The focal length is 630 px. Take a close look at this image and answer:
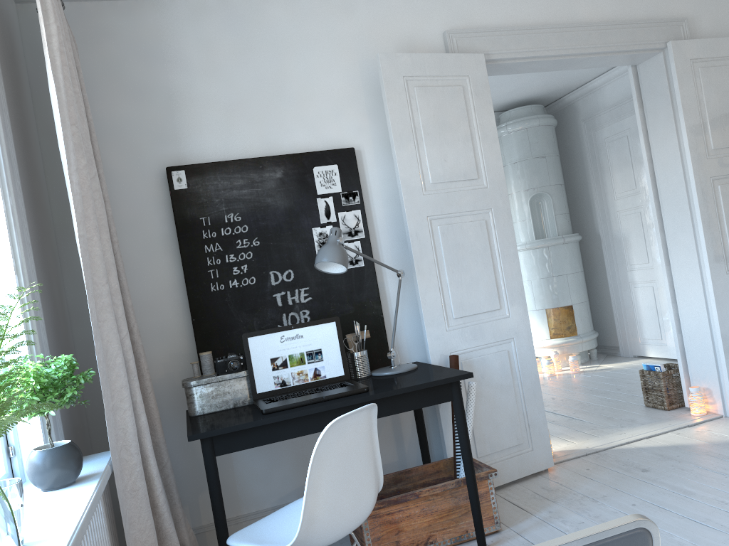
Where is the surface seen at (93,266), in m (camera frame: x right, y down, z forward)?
(-0.95, -0.06, 2.21)

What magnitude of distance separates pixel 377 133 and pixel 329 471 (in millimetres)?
2033

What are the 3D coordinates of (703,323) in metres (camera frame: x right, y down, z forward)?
(2.14, 0.25, 3.98)

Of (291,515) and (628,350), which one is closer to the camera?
(291,515)

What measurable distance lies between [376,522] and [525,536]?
66cm

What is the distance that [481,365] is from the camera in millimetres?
3346

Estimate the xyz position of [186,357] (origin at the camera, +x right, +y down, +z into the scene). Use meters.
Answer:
(-0.86, 0.35, 3.06)

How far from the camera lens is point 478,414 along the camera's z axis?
3.31 metres

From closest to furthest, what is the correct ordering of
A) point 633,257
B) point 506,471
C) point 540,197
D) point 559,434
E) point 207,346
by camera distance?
point 207,346 < point 506,471 < point 559,434 < point 633,257 < point 540,197

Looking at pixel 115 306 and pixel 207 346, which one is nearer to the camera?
pixel 115 306

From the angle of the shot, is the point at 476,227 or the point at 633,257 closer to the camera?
the point at 476,227

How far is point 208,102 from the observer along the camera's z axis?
3.14 meters

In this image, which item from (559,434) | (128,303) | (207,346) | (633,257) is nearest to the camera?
(128,303)

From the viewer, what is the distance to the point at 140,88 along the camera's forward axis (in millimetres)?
3054

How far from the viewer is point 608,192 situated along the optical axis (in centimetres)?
637

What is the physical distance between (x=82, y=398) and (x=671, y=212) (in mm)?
3623

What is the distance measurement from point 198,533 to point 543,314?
14.6ft

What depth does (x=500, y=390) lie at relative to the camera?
3384 millimetres

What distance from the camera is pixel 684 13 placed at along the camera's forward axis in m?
3.99

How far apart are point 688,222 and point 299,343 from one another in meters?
2.67

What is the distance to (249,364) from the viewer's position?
276cm

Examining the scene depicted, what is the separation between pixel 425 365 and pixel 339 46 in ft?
5.70

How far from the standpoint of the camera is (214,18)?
317 centimetres
